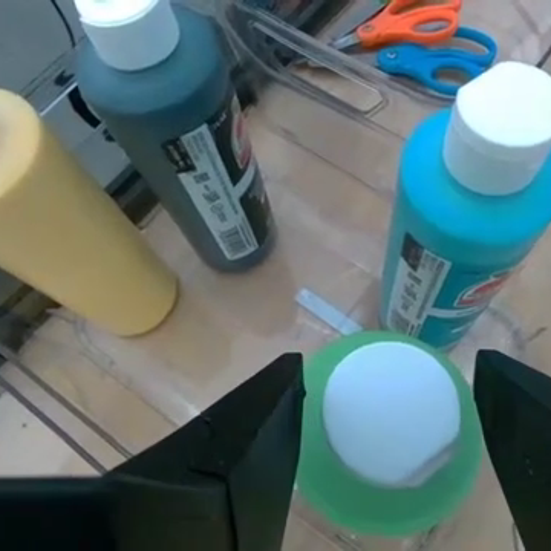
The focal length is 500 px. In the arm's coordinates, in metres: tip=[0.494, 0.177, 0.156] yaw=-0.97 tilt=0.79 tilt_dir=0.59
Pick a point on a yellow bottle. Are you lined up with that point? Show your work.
Yellow bottle: at (14, 199)
Where the gripper would land if lowered straight down: (385, 367)
Error right in the image ≈ -0.111 m
Error up in the image ≈ 0.059 m
Image right, in the arm's axes = (cos(yaw), sin(yaw)) = (cos(-0.97), sin(-0.97)) = (0.565, -0.825)
Image up, in the arm's axes = (-sin(yaw), cos(yaw)) = (0.825, 0.565)
Move = error right * image right + error up * image up = -0.111 * (0.565, -0.825) + 0.059 * (0.825, 0.565) = (-0.014, 0.125) m
New position = tip + move = (0.494, 0.177) + (-0.014, 0.125) = (0.480, 0.302) m
Distance to move = sqrt((-0.014)^2 + 0.125^2) = 0.126 m
Lined up (within 0.02 m)? 0.126 >= 0.02, so no
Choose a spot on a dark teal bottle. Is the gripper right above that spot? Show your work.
Dark teal bottle: at (176, 138)
Where the gripper would land if lowered straight down: (385, 367)
Error right in the image ≈ -0.065 m
Error up in the image ≈ 0.088 m
Image right, in the arm's axes = (cos(yaw), sin(yaw)) = (cos(-0.97), sin(-0.97)) = (0.565, -0.825)
Image up, in the arm's axes = (-sin(yaw), cos(yaw)) = (0.825, 0.565)
Move = error right * image right + error up * image up = -0.065 * (0.565, -0.825) + 0.088 * (0.825, 0.565) = (0.036, 0.103) m
New position = tip + move = (0.494, 0.177) + (0.036, 0.103) = (0.530, 0.280) m
Distance to move = sqrt(0.036^2 + 0.103^2) = 0.109 m
Lined up (within 0.02 m)? 0.109 >= 0.02, so no
